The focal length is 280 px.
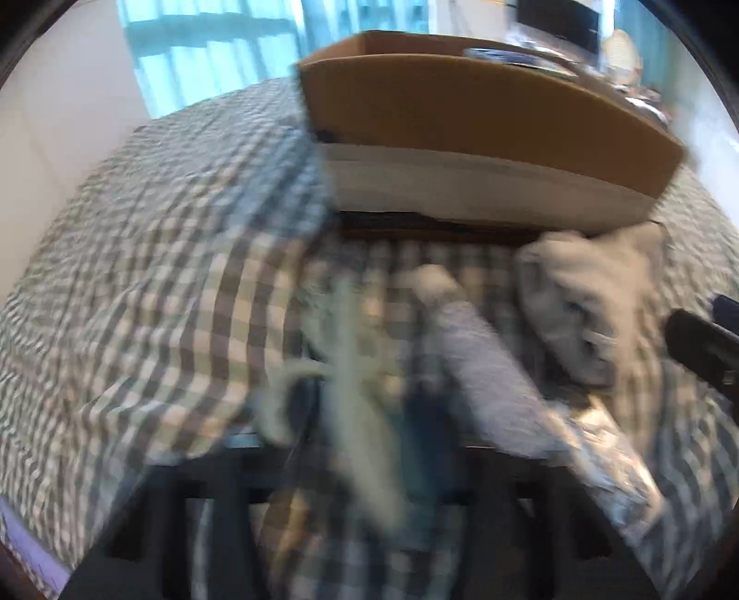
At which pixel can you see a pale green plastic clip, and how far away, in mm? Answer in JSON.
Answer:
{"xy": [355, 378], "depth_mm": 106}

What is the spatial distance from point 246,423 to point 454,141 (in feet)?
0.473

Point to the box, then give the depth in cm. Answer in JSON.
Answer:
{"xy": [485, 120], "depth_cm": 8.8}

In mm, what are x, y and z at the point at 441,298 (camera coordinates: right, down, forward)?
(38, -8, 128)

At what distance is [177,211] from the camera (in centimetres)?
16.5

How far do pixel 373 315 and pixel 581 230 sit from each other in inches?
5.33

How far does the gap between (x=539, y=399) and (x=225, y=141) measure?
0.330 m

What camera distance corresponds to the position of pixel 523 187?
112mm

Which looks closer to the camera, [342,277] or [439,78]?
[439,78]

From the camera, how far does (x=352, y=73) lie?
8.0 cm

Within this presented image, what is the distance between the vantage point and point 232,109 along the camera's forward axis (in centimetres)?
33.1

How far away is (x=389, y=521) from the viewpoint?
76mm

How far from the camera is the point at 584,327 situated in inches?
3.37

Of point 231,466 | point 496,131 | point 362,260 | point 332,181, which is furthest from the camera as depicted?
point 362,260

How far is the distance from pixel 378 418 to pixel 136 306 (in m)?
0.151

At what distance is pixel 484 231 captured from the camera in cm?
14.3

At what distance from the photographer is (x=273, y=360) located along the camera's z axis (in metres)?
0.115

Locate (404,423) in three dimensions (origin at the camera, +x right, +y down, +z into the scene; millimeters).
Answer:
(17, 41, 101)

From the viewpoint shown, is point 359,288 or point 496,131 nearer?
point 496,131
